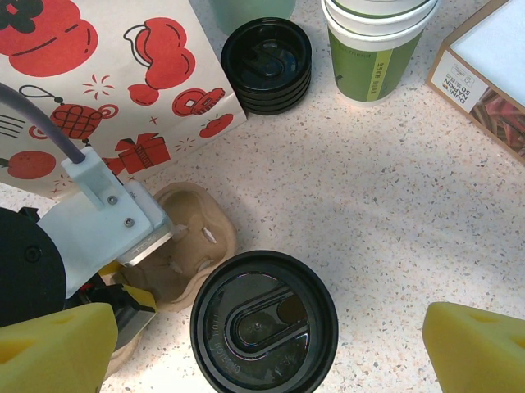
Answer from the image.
nearer jaws the black lid @ (265, 317) vs the box @ (477, 73):
The black lid.
